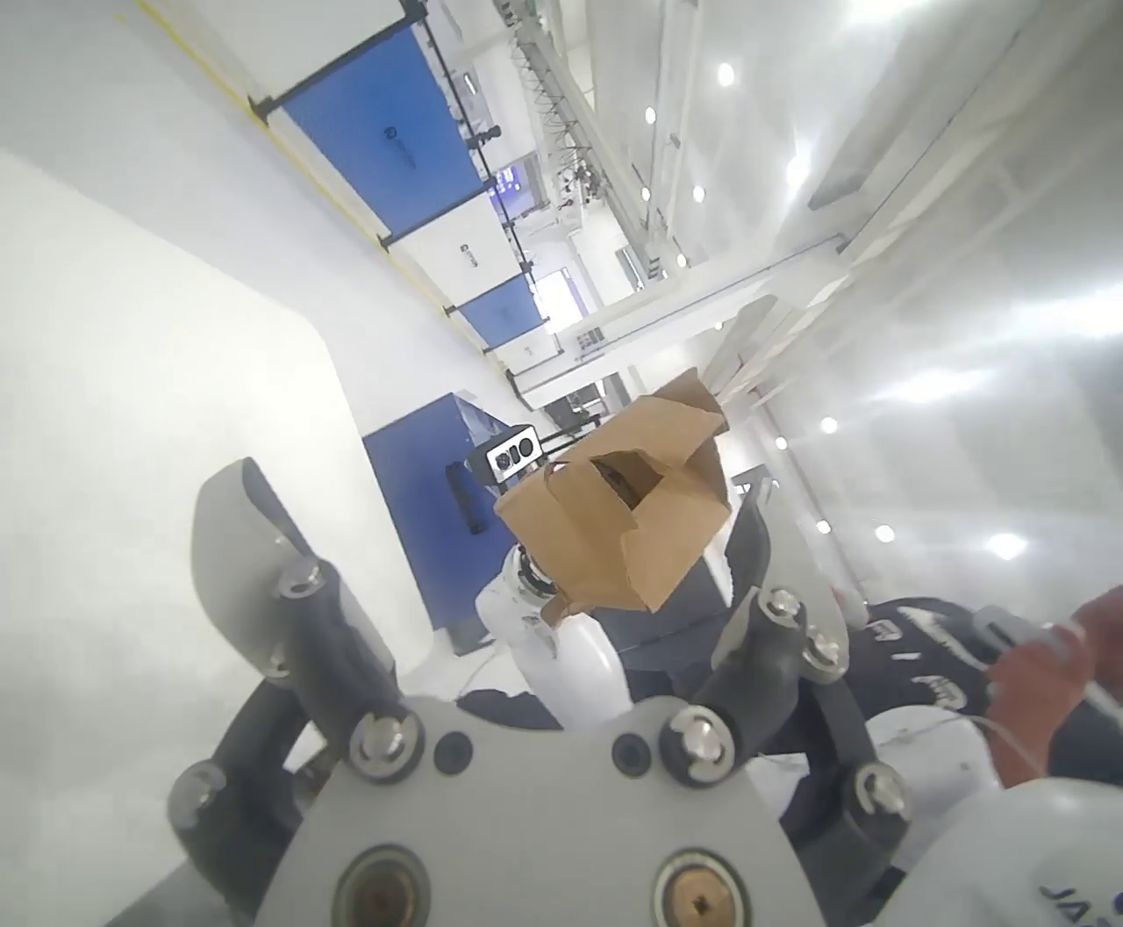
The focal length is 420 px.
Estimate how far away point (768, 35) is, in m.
3.89
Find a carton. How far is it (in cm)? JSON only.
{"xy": [616, 518], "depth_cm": 20.2}
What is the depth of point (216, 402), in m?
0.46
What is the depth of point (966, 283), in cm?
447.0
